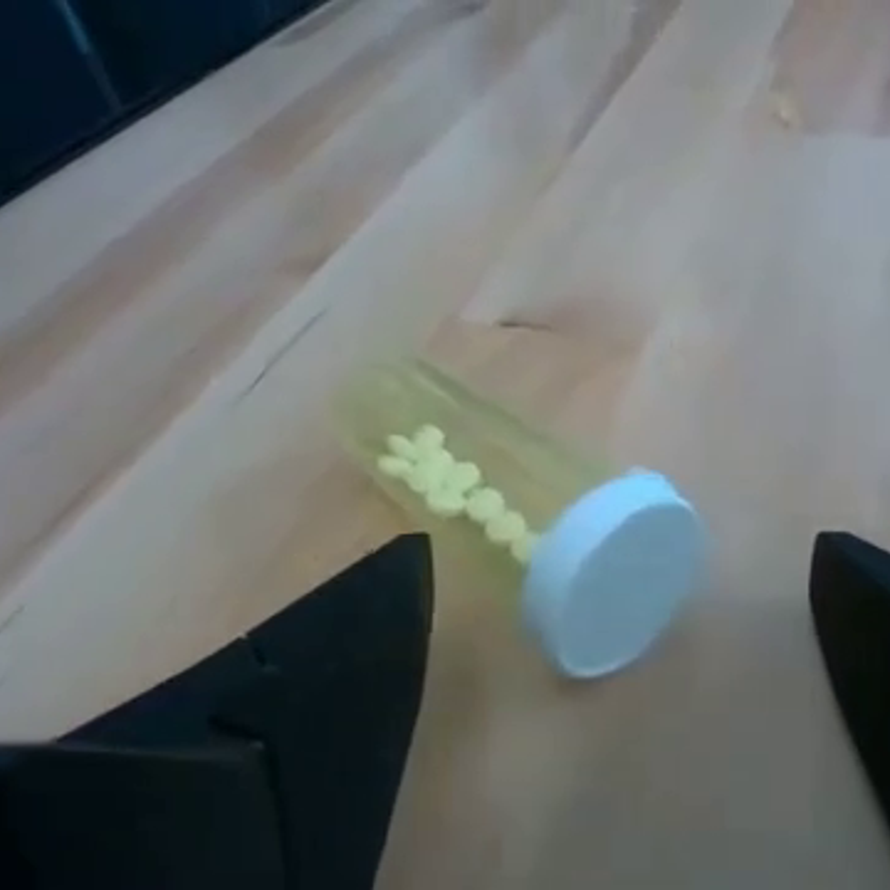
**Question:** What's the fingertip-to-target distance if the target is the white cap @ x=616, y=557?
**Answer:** 0.5 in.

